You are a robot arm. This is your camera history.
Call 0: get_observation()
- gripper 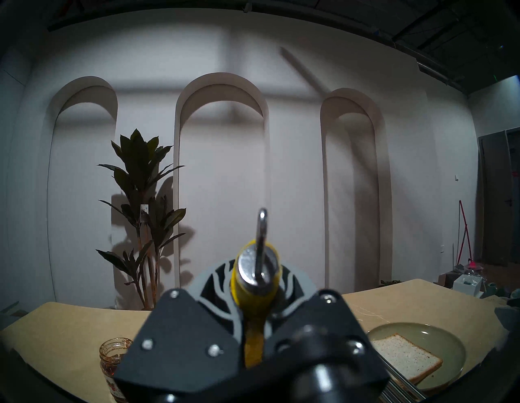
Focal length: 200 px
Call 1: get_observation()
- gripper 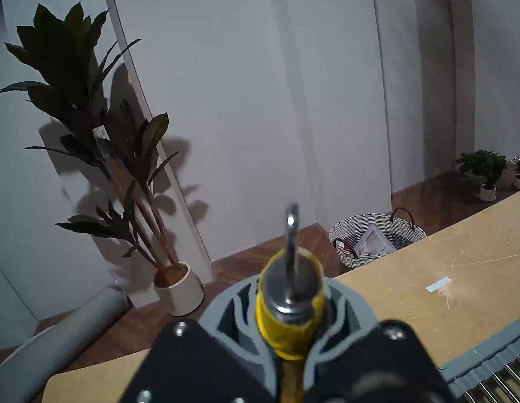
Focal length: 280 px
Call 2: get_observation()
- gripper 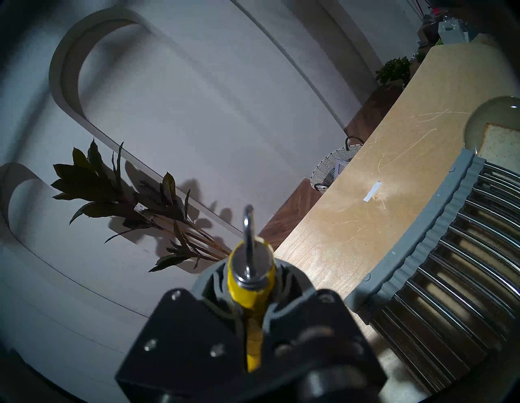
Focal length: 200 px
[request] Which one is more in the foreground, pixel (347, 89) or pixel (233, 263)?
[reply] Pixel (233, 263)
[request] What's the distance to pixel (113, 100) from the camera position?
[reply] ~1.25 metres
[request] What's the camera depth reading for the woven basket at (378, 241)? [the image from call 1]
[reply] ~1.25 metres
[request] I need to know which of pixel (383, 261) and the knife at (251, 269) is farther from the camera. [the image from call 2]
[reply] Pixel (383, 261)
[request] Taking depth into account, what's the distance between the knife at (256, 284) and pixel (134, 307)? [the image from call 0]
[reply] ~1.87 metres
